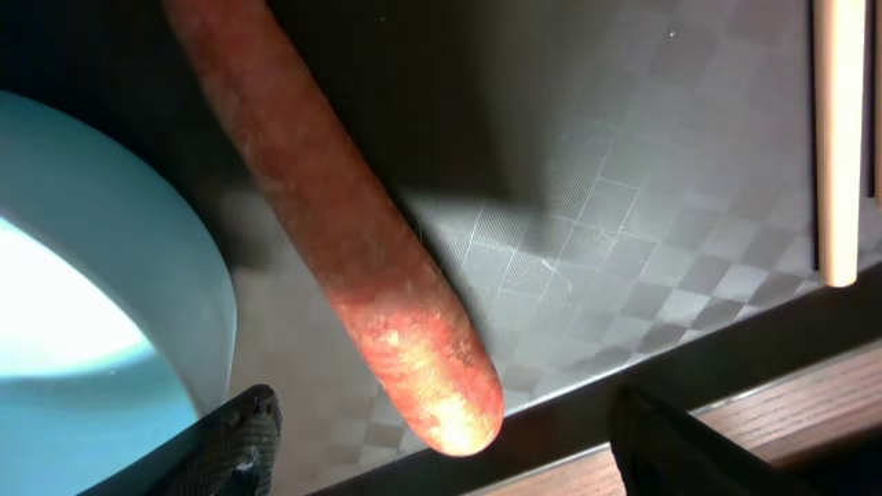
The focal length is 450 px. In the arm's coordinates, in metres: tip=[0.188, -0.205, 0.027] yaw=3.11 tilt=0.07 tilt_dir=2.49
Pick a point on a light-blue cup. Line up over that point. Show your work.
Light-blue cup: pixel (120, 332)
Where the gripper would land: (437, 376)
Offset right in the image ≈ -0.090 m
Offset up in the image ≈ -0.008 m, ignoring height (the point only appears above the landing spot because of the viewpoint)
Image right, in the arm's axes = (cos(yaw), sin(yaw)) = (cos(3.11), sin(3.11)) = (-1.000, 0.032)
Image up, in the arm's axes = (-sin(yaw), cos(yaw)) = (-0.032, -1.000)
Move = offset right × image right + offset up × image up = -0.090 × (-1.000, 0.032) + (-0.008) × (-0.032, -1.000) = (0.090, 0.005) m
Target = tip + move = (0.188, -0.205) + (0.090, 0.005) = (0.278, -0.200) m
Distance to move = √(0.090² + 0.005²) = 0.090 m
Already lined up (within 0.02 m)? 0.090 ≥ 0.02, so no
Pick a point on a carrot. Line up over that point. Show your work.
Carrot: pixel (393, 301)
Where the gripper would land: (437, 376)
Offset right in the image ≈ -0.010 m
Offset up in the image ≈ 0.021 m
Image right, in the arm's axes = (cos(yaw), sin(yaw)) = (cos(3.11), sin(3.11)) = (-1.000, 0.032)
Image up, in the arm's axes = (-sin(yaw), cos(yaw)) = (-0.032, -1.000)
Move = offset right × image right + offset up × image up = -0.010 × (-1.000, 0.032) + 0.021 × (-0.032, -1.000) = (0.009, -0.021) m
Target = tip + move = (0.188, -0.205) + (0.009, -0.021) = (0.197, -0.226) m
Distance to move = √(0.009² + (-0.021)²) = 0.023 m
Already lined up (within 0.02 m)? 0.023 ≥ 0.02, so no
